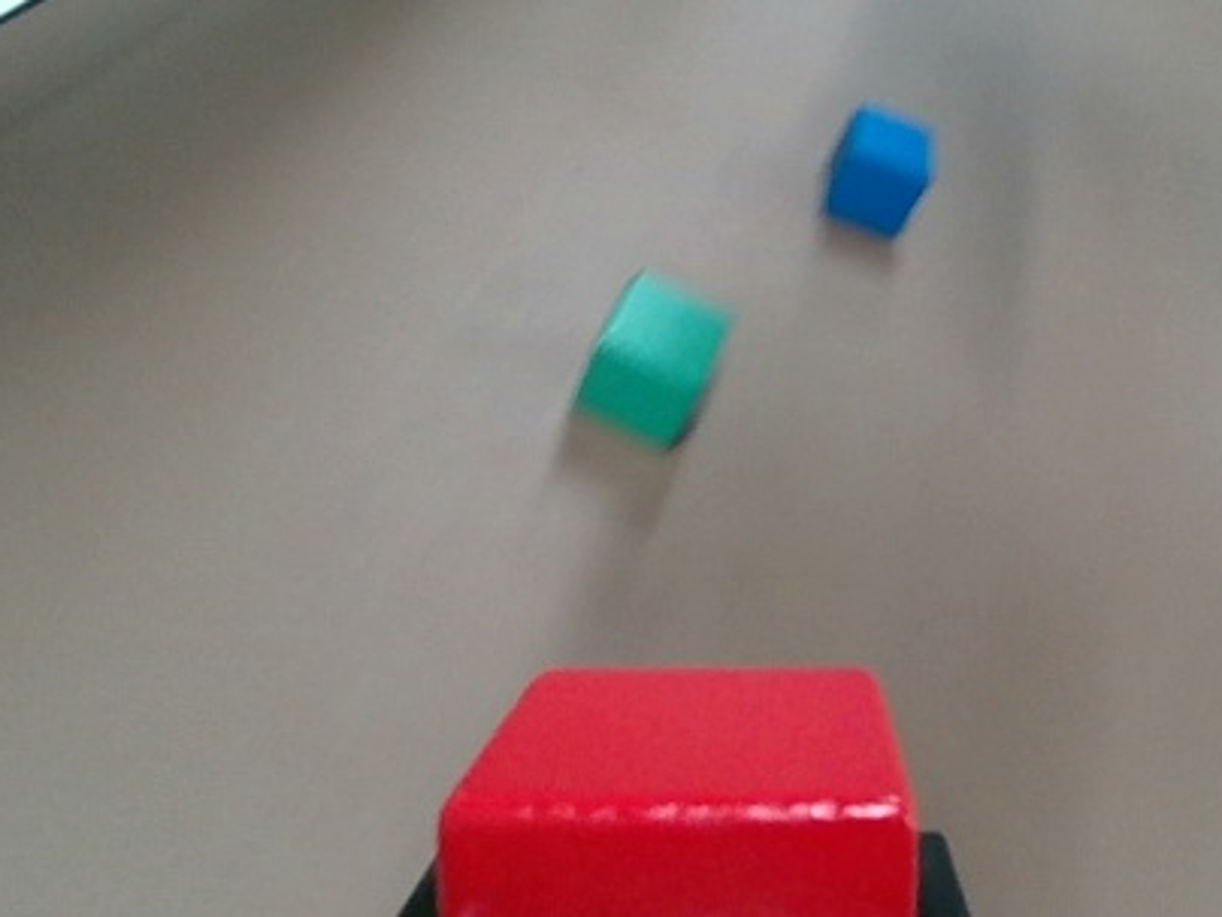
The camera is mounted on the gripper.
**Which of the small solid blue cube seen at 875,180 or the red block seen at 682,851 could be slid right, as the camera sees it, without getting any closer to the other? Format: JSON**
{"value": "the small solid blue cube"}

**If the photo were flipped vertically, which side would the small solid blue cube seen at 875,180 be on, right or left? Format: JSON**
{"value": "right"}

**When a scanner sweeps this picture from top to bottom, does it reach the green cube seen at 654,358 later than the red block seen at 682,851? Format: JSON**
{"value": "no"}

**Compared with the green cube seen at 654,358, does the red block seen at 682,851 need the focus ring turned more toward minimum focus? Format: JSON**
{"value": "yes"}

